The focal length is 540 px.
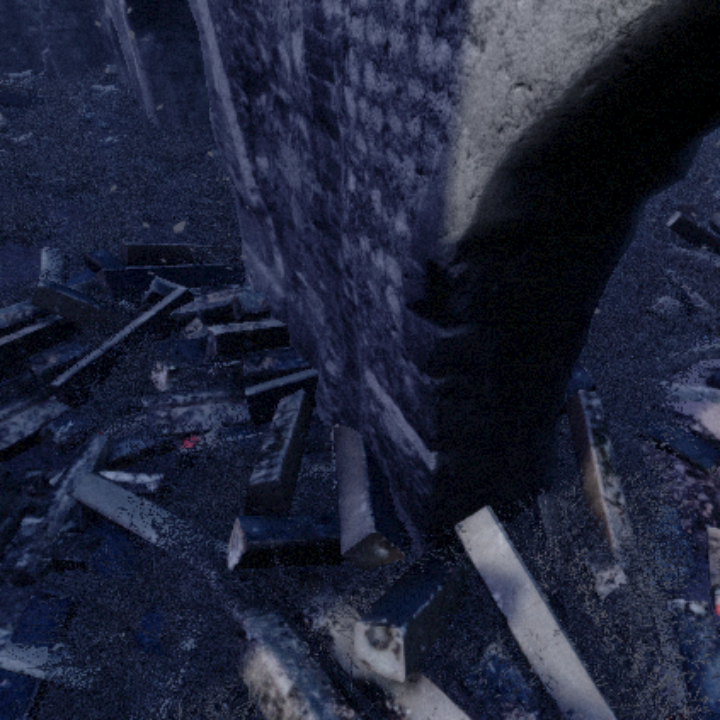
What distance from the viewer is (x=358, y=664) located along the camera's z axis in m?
2.26

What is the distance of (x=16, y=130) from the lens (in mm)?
9096

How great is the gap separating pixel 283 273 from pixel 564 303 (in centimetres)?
245

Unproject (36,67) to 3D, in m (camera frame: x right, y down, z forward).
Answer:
(-6.83, -6.17, 13.40)

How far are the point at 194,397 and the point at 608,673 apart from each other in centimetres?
316

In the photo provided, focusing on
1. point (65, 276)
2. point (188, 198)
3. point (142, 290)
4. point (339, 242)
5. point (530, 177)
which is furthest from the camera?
point (188, 198)

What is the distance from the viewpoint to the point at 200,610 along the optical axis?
256 centimetres

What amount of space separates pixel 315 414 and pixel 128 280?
203cm

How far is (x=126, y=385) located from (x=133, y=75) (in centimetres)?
722

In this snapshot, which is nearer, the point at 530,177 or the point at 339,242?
the point at 530,177

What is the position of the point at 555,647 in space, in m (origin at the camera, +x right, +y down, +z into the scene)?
(0.87, 1.28, 2.21)

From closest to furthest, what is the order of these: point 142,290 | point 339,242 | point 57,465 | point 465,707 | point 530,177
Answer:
point 530,177 → point 465,707 → point 339,242 → point 57,465 → point 142,290

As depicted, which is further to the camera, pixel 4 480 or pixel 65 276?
pixel 65 276

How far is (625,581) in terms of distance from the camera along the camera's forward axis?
101 inches

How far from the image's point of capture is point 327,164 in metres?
2.63

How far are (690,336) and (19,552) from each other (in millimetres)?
5054

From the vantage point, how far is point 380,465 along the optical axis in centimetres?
313

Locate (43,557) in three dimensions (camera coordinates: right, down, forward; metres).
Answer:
(-1.70, 1.09, 3.06)

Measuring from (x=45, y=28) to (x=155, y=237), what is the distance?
7.42 m

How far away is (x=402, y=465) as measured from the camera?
2.73m

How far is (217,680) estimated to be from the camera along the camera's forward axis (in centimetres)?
233

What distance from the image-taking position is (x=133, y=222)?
6.39 metres
